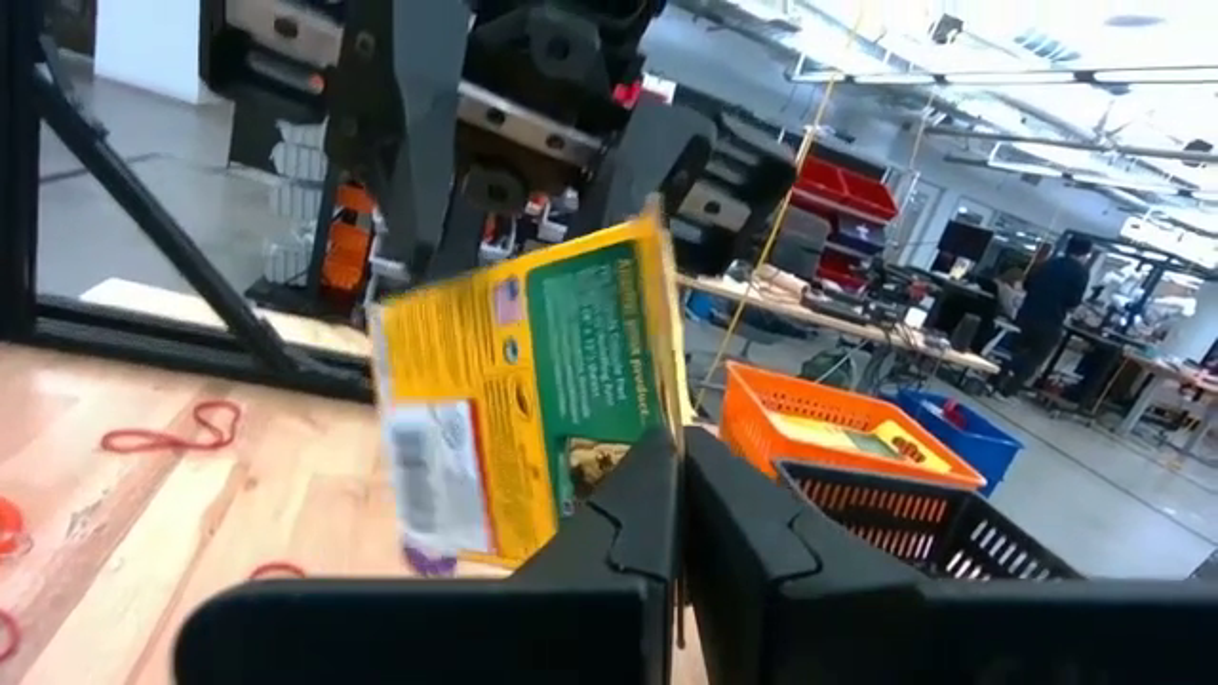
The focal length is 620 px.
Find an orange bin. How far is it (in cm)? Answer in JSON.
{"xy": [861, 410], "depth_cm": 47.6}
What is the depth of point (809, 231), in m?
3.64
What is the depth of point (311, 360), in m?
0.62
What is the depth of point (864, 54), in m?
4.90
